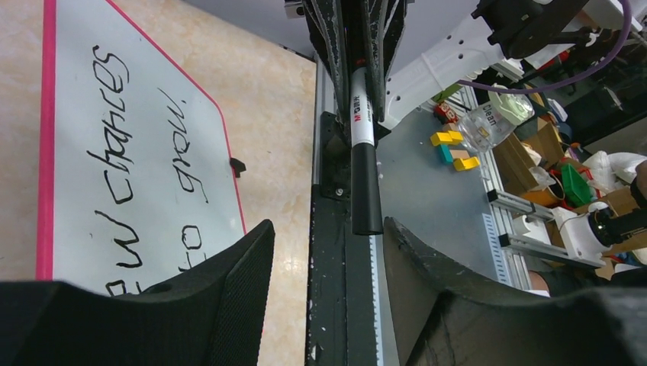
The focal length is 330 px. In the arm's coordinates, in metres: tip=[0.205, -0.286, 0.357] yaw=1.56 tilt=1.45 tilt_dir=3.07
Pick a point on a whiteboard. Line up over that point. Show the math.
Whiteboard: at (140, 213)
Spot straight below the gripper: (329, 226)
Offset right in the image ≈ -0.093 m
Offset up in the image ≈ 0.060 m
Image right, in the arm's axes = (cos(yaw), sin(yaw)) = (cos(1.56), sin(1.56)) = (0.011, 1.000)
Image up, in the arm's axes = (-sin(yaw), cos(yaw)) = (-1.000, 0.011)
Move = offset right × image right + offset up × image up = -0.093 × (0.011, 1.000) + 0.060 × (-1.000, 0.011) = (-0.061, -0.092) m
New position = tip + move = (0.205, -0.286) + (-0.061, -0.092) = (0.144, -0.378) m
Length of the move = √((-0.061)² + (-0.092)²) = 0.110 m
Lined up before moving (within 0.02 m)? 0.110 ≥ 0.02, so no
